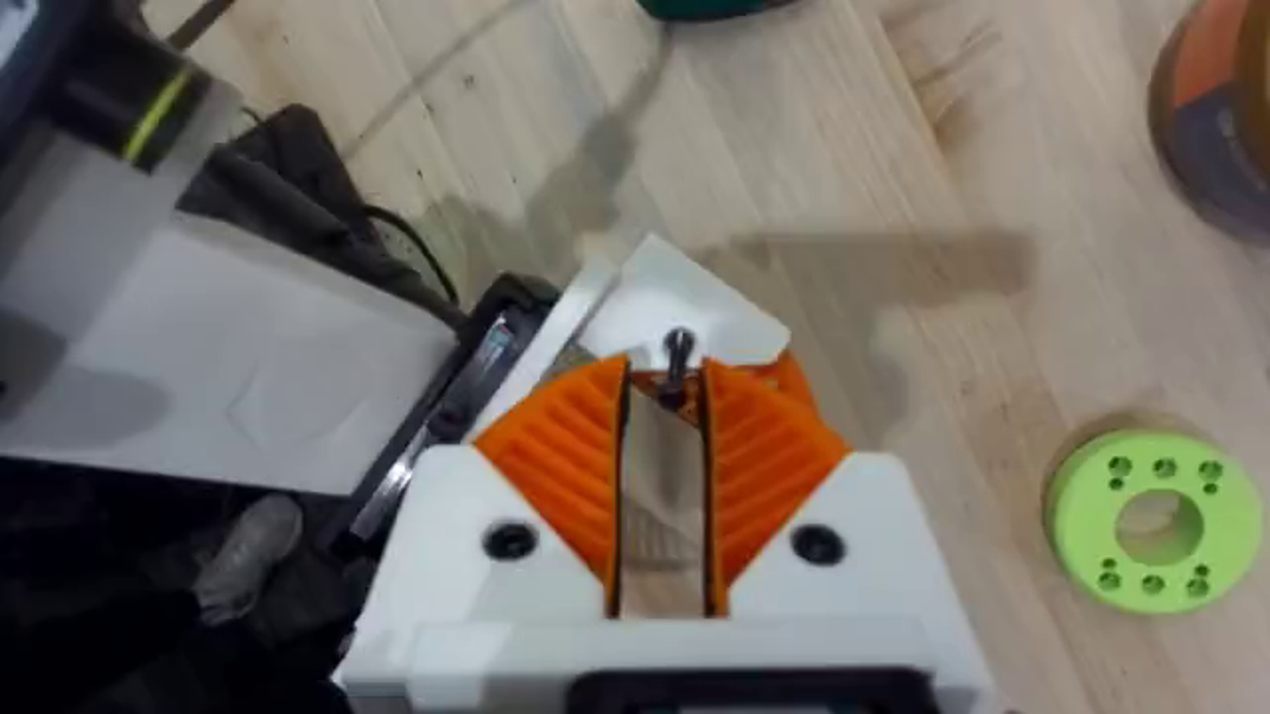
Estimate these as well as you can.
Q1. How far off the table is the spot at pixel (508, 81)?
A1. 0.000 m

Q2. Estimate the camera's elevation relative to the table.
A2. 0.385 m

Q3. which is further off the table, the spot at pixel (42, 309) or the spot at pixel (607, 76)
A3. the spot at pixel (42, 309)

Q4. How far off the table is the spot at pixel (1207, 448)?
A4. 0.019 m

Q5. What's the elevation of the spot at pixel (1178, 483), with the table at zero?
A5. 0.020 m

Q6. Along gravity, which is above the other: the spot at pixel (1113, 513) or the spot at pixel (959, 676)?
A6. the spot at pixel (959, 676)

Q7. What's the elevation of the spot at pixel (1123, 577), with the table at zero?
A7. 0.020 m

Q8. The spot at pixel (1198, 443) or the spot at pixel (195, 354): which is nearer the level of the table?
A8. the spot at pixel (1198, 443)

